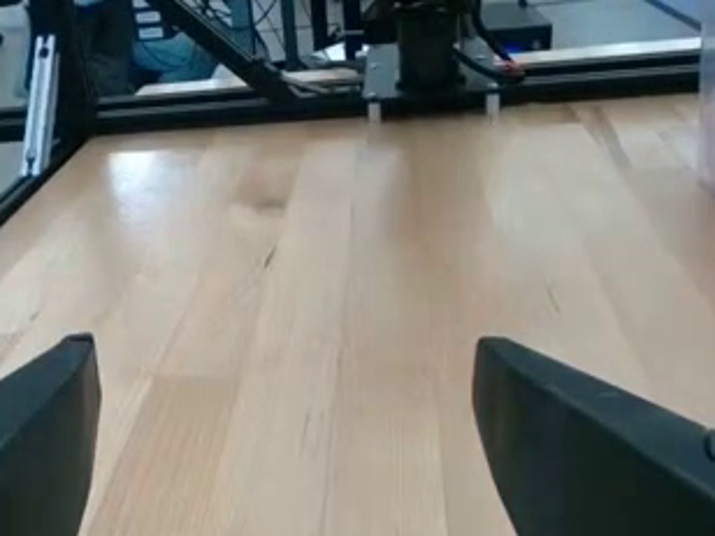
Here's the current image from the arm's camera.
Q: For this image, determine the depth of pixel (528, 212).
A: 20.6 inches
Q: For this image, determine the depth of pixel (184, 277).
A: 18.6 inches
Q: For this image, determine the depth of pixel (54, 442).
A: 3.2 inches
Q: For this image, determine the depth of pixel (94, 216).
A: 22.1 inches
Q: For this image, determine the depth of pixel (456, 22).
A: 27.4 inches
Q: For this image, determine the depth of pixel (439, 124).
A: 27.2 inches
